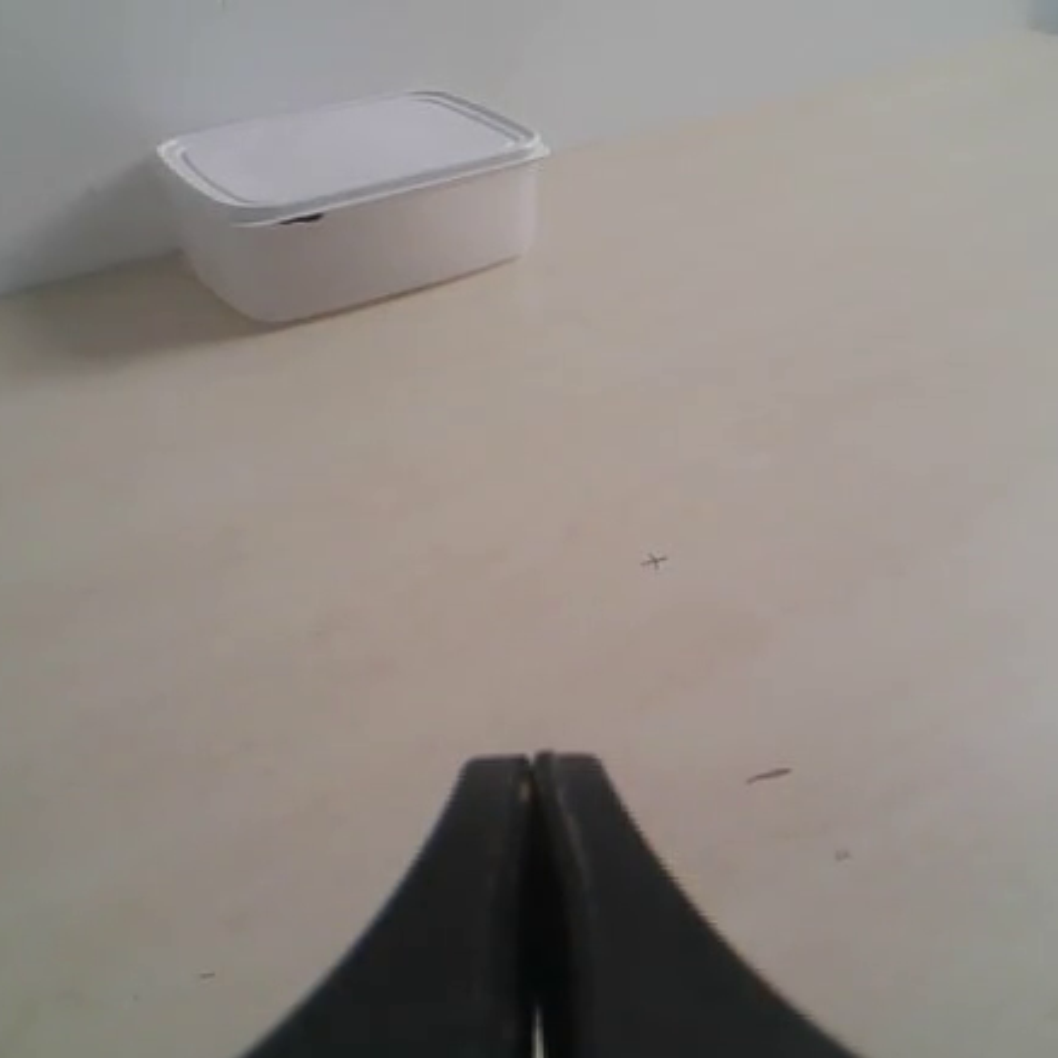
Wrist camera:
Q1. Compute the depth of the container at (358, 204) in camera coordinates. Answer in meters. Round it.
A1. 0.58 m.

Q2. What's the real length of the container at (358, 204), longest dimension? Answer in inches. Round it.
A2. 7 in.

